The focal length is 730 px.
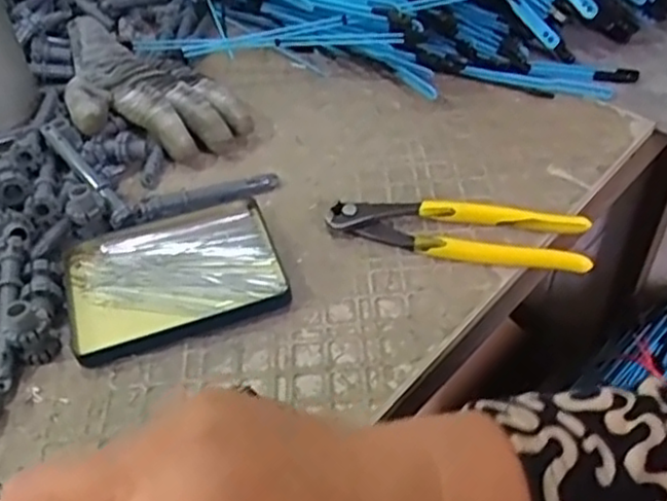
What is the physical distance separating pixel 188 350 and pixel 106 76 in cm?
26.6

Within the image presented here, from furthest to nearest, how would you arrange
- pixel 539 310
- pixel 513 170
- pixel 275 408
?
pixel 539 310 > pixel 513 170 > pixel 275 408

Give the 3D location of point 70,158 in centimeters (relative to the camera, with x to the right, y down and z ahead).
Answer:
(-18.0, -6.2, 50.5)

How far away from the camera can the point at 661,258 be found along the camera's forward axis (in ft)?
2.785

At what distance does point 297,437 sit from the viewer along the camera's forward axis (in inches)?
8.26

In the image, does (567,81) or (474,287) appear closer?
(474,287)

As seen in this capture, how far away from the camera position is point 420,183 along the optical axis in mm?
512

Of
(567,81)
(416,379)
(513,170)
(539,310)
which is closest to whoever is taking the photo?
(416,379)

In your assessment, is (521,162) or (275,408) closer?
(275,408)

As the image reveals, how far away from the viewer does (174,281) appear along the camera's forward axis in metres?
0.457

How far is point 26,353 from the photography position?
41.7 cm

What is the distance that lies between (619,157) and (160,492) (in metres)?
0.440

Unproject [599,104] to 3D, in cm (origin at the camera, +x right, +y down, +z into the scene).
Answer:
(20.7, -11.4, 56.0)

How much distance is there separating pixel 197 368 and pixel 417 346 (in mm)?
125

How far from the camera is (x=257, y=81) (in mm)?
619

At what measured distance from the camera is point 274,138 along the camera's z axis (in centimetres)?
55.5

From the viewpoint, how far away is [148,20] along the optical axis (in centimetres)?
66.8

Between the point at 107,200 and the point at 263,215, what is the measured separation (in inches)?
4.03

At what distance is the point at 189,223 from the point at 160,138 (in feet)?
0.247

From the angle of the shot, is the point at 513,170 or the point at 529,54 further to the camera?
the point at 529,54

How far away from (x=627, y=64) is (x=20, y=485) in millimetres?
550

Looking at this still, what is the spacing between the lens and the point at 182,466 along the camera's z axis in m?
0.178

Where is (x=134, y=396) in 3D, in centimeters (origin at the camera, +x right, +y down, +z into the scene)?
(-11.0, 8.0, 40.5)
